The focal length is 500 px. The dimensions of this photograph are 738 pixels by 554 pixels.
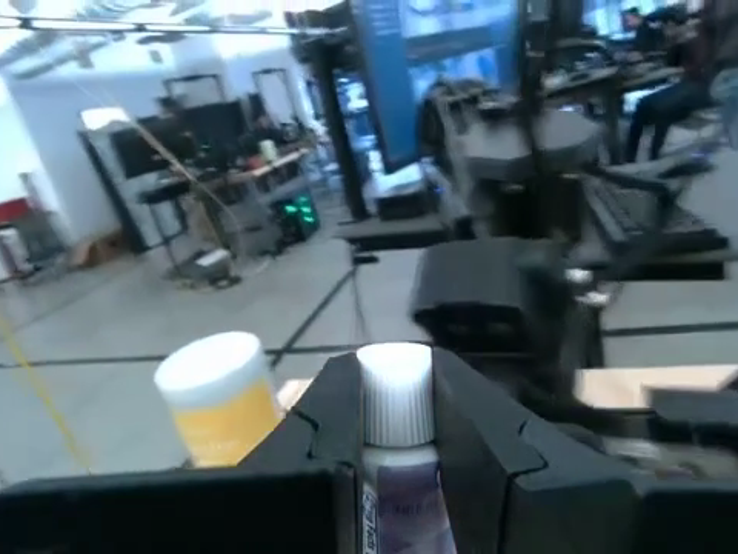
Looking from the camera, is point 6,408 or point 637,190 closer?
point 637,190

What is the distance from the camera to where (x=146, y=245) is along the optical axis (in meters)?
5.891

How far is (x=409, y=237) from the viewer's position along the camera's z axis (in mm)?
1032

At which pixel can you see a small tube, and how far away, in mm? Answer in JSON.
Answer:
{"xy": [397, 493], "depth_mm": 92}

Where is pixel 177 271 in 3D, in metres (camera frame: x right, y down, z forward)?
(-1.965, -0.055, 5.031)

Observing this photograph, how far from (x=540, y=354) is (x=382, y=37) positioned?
0.774 metres

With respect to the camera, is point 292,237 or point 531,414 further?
point 292,237

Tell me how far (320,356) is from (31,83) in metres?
4.845

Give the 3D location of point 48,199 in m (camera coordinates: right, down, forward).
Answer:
(-3.710, -0.899, 5.596)

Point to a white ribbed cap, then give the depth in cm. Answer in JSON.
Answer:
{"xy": [394, 391], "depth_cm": 9.5}

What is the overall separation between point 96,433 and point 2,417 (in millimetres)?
985

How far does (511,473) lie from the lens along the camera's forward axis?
0.204 ft

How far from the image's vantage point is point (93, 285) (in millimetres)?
5570

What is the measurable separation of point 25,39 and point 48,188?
1566 millimetres

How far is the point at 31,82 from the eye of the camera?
17.129ft

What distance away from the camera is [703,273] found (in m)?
0.766

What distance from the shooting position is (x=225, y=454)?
1.542 feet

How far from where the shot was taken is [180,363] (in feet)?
1.614

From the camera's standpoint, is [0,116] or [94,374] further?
[0,116]
